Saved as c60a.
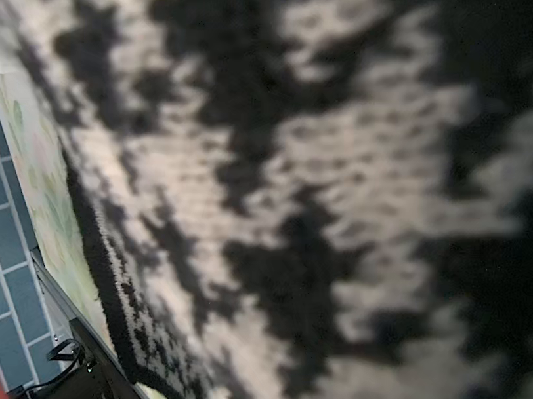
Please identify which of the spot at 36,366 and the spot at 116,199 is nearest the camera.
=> The spot at 116,199
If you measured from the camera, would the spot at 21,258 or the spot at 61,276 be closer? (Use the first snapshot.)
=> The spot at 61,276
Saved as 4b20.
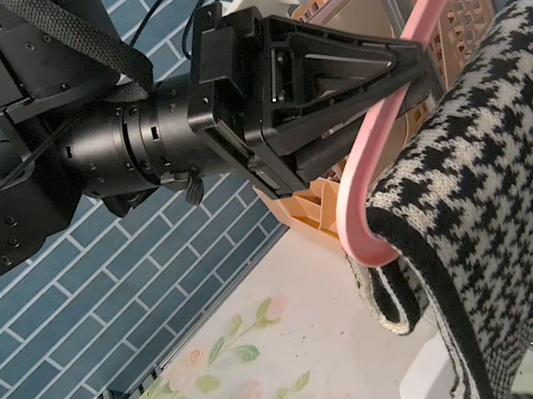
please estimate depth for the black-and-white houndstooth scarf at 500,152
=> About 252 mm
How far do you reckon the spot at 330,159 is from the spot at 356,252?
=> About 48 mm
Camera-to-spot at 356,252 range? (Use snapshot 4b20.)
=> About 232 mm
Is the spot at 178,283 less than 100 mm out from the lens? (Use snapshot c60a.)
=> Yes
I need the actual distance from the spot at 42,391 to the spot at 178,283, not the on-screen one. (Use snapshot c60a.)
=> About 432 mm
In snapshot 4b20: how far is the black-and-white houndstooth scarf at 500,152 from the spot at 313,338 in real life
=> About 440 mm
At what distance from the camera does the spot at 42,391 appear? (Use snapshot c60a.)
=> About 438 mm
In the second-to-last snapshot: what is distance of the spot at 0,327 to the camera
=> About 696 mm
